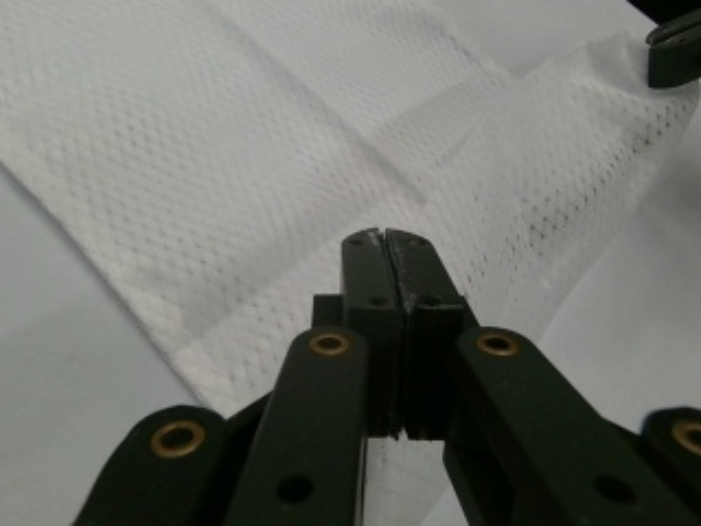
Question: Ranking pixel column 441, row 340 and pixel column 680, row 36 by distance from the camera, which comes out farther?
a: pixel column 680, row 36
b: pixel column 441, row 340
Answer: a: pixel column 680, row 36

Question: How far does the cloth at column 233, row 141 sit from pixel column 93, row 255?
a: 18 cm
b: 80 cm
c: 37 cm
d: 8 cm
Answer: d: 8 cm

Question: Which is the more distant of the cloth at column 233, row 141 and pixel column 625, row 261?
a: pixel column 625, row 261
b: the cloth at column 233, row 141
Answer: a: pixel column 625, row 261

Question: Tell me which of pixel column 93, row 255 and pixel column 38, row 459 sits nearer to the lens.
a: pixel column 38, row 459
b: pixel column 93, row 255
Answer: a: pixel column 38, row 459

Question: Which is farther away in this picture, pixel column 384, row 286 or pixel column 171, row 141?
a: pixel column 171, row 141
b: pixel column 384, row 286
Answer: a: pixel column 171, row 141

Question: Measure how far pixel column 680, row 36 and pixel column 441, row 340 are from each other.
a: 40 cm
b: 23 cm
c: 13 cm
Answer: b: 23 cm

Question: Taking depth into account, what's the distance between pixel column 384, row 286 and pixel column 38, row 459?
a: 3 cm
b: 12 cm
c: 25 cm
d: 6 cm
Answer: b: 12 cm

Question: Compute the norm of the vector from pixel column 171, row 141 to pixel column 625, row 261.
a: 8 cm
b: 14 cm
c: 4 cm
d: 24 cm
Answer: d: 24 cm

